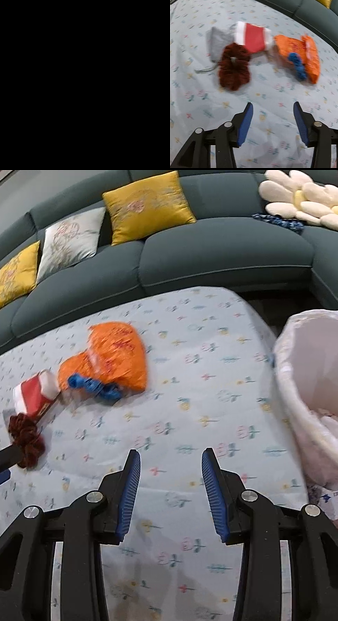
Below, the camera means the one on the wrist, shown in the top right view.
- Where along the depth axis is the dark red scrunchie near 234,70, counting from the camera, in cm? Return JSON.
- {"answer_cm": 19.8}
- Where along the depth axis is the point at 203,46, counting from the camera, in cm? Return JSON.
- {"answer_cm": 22.1}
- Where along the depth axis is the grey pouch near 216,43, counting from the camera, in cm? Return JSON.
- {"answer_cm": 21.5}
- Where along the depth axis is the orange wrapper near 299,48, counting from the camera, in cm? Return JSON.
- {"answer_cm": 25.7}
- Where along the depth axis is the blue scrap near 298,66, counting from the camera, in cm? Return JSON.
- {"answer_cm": 22.8}
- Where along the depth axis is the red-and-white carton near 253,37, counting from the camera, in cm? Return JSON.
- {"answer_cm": 21.9}
